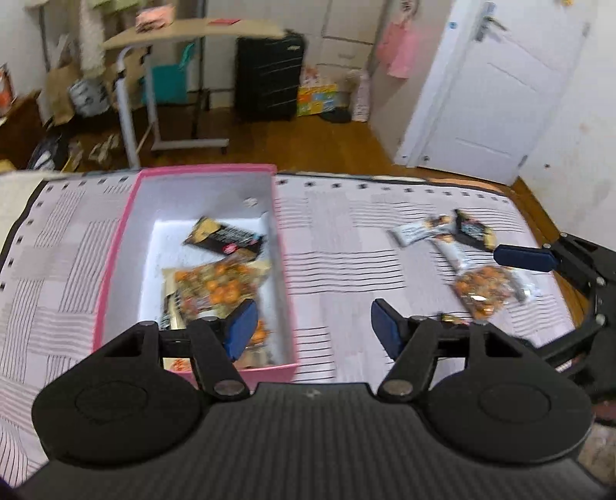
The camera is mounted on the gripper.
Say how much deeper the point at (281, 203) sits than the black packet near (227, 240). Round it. 9 centimeters.
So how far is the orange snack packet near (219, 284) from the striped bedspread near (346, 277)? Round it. 20 centimeters.
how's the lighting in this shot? bright and fairly even
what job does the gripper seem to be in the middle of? it looks like it's sorting small packets between the bed and the pink-rimmed tray.
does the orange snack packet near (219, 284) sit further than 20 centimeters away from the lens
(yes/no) Yes.
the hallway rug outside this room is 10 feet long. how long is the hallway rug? the hallway rug is 10 feet long.
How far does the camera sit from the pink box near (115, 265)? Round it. 28 centimeters.
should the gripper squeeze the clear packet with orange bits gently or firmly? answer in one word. gently
